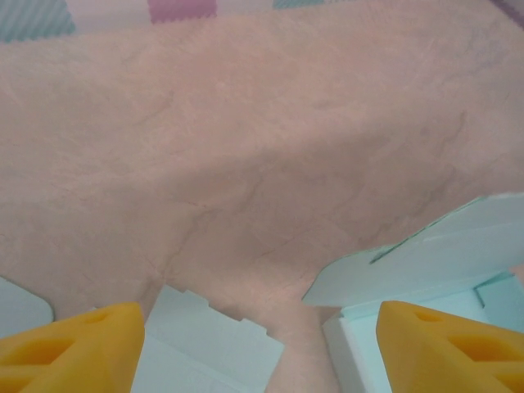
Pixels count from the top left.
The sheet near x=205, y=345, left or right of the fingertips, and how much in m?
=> left by 0.04 m
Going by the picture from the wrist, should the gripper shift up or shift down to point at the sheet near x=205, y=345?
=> down
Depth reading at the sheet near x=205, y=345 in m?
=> around 0.23 m
